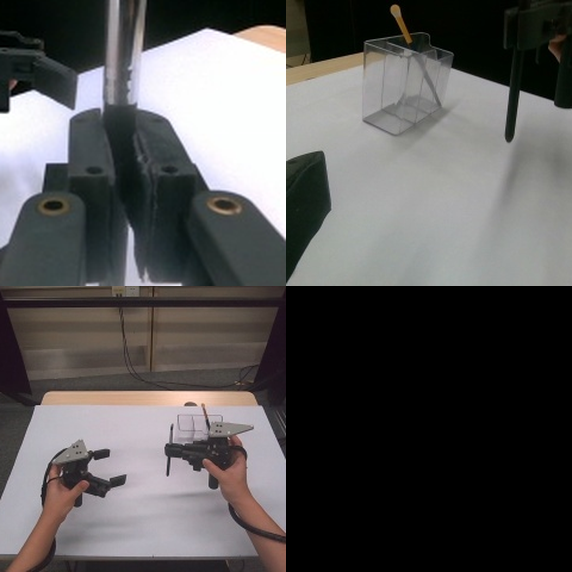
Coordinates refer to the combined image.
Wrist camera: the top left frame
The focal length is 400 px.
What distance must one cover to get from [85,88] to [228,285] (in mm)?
467

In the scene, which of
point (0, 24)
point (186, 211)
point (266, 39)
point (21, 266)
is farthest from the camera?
point (0, 24)

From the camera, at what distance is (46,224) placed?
6.3 centimetres

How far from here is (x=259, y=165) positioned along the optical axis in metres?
0.336

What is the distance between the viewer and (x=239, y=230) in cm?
6.6

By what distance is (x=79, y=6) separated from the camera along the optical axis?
3.950 feet

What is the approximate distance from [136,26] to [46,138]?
1.130 ft

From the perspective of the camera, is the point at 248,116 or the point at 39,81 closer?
the point at 39,81

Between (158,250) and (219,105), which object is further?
(219,105)

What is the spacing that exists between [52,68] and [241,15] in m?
1.474

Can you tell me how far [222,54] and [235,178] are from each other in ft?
0.813

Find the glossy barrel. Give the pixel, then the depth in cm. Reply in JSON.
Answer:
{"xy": [129, 10], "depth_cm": 8.5}

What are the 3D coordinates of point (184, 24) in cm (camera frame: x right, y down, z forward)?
(14.9, -43.9, 149.1)

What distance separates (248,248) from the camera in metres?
0.061

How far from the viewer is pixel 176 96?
451 millimetres

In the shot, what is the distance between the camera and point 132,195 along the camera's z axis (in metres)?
0.091

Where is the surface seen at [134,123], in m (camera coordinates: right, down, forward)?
(-0.002, -0.005, 0.099)

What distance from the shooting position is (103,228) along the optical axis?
0.080 meters
